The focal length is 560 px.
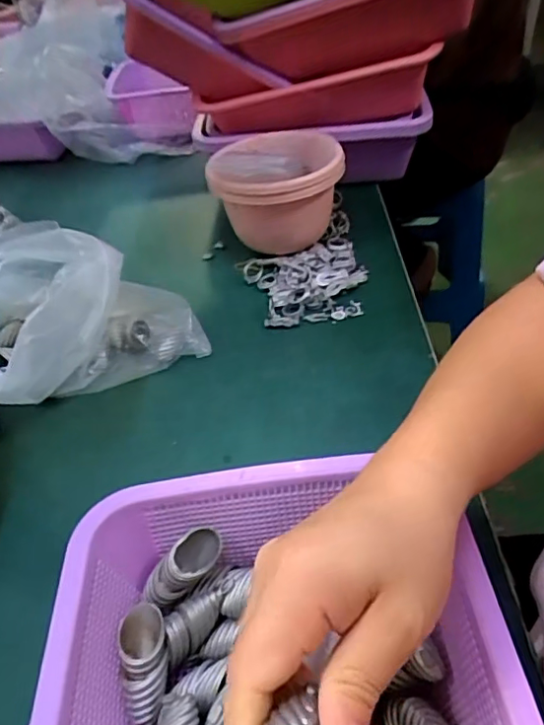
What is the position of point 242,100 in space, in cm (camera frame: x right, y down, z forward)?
(-3.2, -29.1, 62.6)

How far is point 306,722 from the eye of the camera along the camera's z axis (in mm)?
184

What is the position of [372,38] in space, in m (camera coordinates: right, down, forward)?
(0.101, -0.325, 0.564)

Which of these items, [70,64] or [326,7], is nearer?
[326,7]

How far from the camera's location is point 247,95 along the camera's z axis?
2.026 ft

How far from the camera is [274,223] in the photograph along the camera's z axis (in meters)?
0.59

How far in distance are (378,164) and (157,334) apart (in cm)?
35.5

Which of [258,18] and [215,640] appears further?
[258,18]

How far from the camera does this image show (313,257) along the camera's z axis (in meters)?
0.61

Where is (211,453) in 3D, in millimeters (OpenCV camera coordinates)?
(-49, 74, 457)

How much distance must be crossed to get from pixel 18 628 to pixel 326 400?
28.1cm

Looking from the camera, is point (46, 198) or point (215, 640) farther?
point (46, 198)

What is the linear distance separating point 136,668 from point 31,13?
4.726 feet

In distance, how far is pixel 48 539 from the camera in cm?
42.8

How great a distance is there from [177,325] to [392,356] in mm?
206

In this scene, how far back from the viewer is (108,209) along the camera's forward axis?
775 mm

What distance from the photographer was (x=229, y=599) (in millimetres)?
331

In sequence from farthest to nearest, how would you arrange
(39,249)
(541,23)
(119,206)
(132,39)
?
1. (541,23)
2. (119,206)
3. (132,39)
4. (39,249)

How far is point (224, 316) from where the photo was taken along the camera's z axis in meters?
0.58

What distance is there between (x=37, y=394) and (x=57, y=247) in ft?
0.42

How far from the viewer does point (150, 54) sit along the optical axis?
2.052 feet

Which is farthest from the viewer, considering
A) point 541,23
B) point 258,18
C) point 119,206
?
point 541,23

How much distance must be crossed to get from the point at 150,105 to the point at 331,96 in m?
0.32
